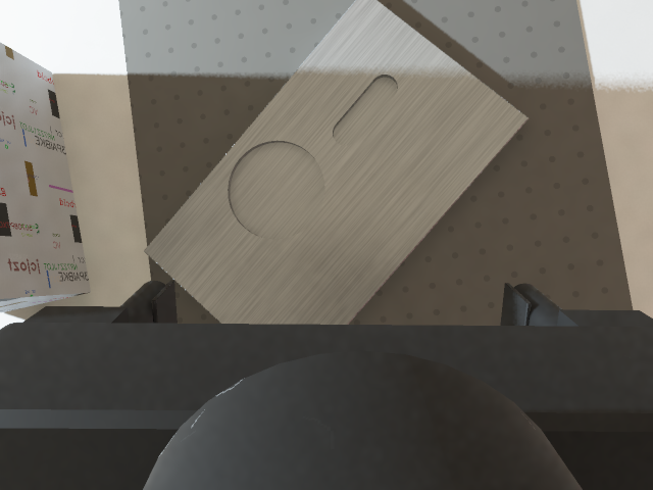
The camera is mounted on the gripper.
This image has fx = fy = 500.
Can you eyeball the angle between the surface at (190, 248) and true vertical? Around 90 deg
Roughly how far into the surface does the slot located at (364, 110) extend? Around 0.003m
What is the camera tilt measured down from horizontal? Around 82 deg
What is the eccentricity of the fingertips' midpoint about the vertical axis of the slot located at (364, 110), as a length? Around 0.086m
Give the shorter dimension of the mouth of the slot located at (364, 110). Around 0.012m
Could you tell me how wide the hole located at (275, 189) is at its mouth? Around 0.046m
